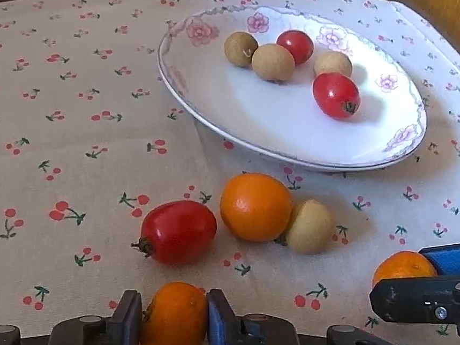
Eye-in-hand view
If the red oval tomato at (x=178, y=232) were turned to face away from the beige longan, which way would it face in the image, left or right?
left
Which way would you flick the beige longan, left or right from the camera's view, to widen its gap to the small oblong orange fruit at (x=174, y=325)?
right
If you rotated this photo by 180 degrees, would the beige longan be the higher of the two, compared with the small oblong orange fruit at (x=174, y=325)?
no
